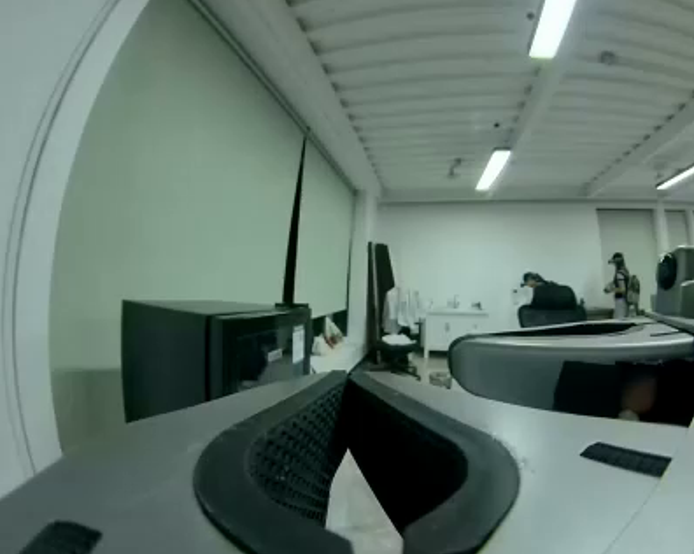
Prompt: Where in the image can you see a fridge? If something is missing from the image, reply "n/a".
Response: 204,349

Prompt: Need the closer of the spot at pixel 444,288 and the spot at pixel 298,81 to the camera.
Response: the spot at pixel 298,81

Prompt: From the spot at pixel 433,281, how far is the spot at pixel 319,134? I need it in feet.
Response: around 10.0 ft

